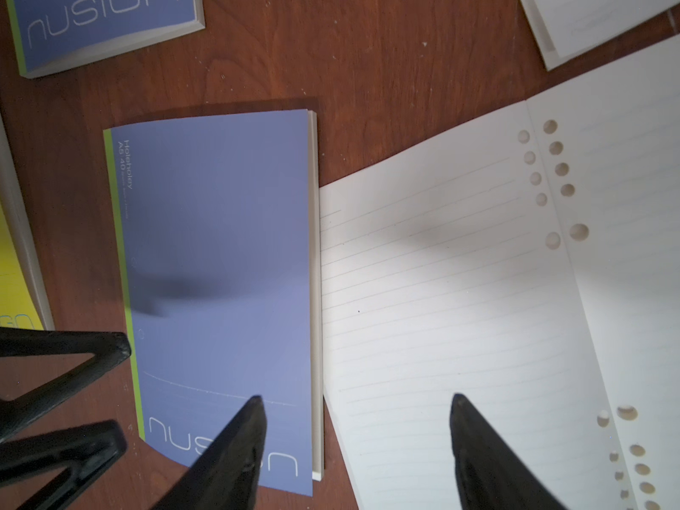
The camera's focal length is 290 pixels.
Gripper-view vertical move to the notebook at <213, 181>: up
the page at <451, 301> separation from fingertips: 8.0 cm
the notebook at <213, 181> left-right relation to gripper: left
the notebook at <213, 181> forward offset from the gripper tips along the gripper's pointing direction: 11.2 cm
